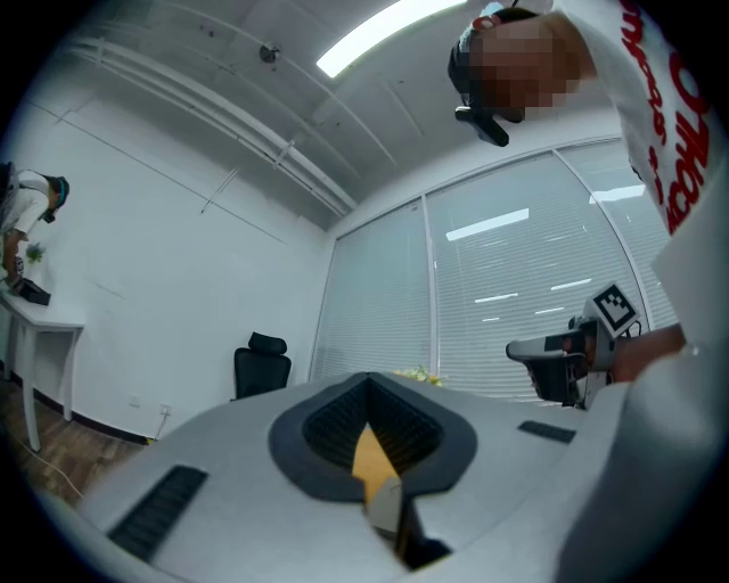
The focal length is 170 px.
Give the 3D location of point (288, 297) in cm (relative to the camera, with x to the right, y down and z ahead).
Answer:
(-83.3, 9.0, 173.7)

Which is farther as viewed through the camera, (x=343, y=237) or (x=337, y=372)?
(x=343, y=237)

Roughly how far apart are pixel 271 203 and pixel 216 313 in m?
1.352

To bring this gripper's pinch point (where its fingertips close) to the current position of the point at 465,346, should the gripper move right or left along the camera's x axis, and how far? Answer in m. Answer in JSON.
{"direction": "right", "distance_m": 0.492}

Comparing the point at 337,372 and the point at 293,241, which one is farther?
the point at 293,241

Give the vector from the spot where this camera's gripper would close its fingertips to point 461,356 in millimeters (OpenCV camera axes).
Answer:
(473, 291, 665)

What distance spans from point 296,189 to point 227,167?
0.922 meters

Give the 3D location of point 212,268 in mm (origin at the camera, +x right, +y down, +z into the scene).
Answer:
(-1340, -184, 1191)

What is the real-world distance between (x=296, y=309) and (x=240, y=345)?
676 millimetres

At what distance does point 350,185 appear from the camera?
2.433 meters

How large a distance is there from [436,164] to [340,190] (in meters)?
1.075

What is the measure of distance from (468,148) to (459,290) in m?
1.382

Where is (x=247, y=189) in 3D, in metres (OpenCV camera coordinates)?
(-1.318, -1.106, 1.520)

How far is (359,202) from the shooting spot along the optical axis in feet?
6.586

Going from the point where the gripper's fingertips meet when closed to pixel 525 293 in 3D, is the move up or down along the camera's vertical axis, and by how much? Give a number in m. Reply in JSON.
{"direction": "up", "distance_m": 0.034}

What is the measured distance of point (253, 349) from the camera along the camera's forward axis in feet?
4.098

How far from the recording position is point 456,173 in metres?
1.174

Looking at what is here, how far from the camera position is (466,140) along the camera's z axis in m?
1.216

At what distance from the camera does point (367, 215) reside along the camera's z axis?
176.1 centimetres

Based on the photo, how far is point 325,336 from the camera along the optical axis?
4.959ft

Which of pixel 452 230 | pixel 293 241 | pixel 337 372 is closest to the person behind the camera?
pixel 452 230

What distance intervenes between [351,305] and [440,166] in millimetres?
1511

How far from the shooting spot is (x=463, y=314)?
0.849 m

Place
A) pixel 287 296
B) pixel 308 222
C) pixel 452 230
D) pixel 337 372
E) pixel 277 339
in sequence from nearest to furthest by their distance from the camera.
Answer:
pixel 452 230 < pixel 337 372 < pixel 277 339 < pixel 287 296 < pixel 308 222

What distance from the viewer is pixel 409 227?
4.387ft

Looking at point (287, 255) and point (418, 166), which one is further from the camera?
point (287, 255)

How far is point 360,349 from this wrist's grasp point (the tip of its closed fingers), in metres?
1.170
